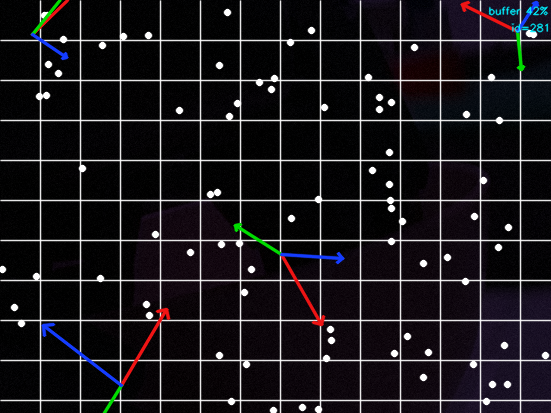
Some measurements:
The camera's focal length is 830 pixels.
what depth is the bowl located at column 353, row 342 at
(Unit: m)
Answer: 0.123 m
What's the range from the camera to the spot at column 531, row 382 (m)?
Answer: 0.323 m
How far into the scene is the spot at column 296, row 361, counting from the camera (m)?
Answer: 0.120 m
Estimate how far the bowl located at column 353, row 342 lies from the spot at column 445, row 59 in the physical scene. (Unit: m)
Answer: 0.686 m
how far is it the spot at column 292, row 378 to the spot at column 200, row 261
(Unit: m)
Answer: 0.104 m
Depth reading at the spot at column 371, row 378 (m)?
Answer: 0.127 m
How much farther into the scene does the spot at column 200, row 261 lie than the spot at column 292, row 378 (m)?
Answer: 0.101 m
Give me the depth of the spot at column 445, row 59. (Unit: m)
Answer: 0.776 m
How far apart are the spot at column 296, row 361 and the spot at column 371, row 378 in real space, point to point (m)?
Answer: 0.014 m
